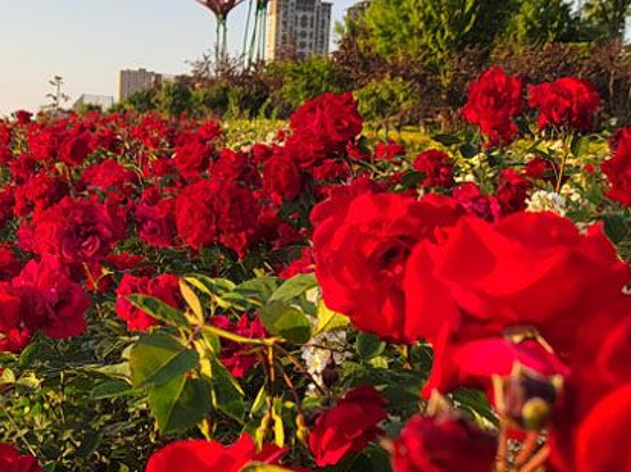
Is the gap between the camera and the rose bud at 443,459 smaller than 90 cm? Yep
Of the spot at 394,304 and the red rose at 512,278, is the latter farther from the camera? Nope
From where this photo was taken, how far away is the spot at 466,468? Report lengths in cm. Somewhere near 40.1 cm.
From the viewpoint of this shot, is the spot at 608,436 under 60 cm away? Yep
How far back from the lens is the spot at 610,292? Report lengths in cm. I'd say 43.3 cm.
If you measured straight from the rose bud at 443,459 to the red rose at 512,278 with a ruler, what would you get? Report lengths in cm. It's about 7.4 cm.
